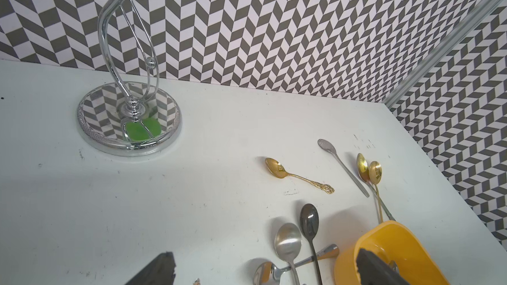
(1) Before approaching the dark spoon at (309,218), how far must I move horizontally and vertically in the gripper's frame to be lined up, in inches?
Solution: 3.6 inches to the right / 6.5 inches down
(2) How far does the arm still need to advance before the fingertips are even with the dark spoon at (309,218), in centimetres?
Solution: 18.3 centimetres
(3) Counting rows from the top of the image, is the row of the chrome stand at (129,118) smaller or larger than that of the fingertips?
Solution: smaller
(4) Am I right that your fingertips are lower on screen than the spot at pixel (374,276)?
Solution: no
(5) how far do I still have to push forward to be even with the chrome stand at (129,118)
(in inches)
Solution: 10.0 inches
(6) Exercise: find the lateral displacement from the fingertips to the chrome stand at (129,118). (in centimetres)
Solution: 21.8 centimetres to the left
